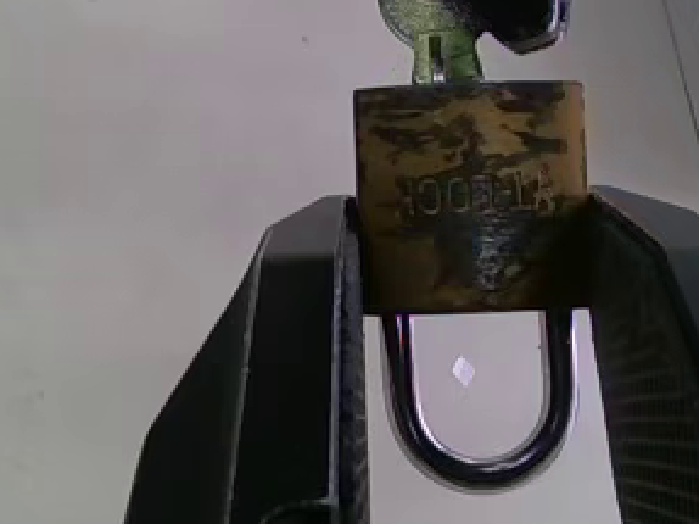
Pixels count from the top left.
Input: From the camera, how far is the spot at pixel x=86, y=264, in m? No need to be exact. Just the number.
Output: 0.17
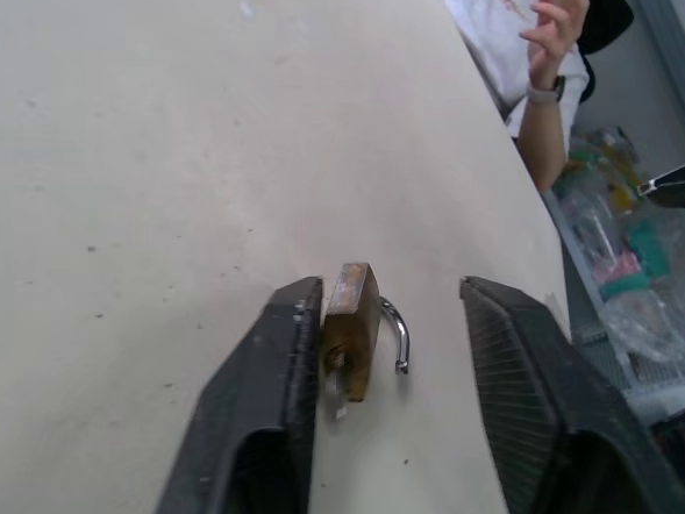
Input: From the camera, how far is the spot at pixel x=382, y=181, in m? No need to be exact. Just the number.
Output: 0.18
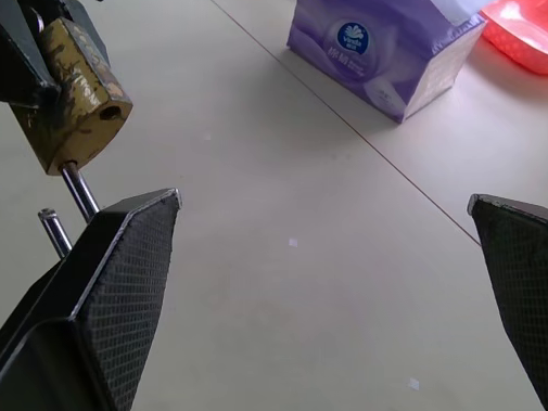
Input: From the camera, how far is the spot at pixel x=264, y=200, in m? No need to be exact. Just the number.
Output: 0.27
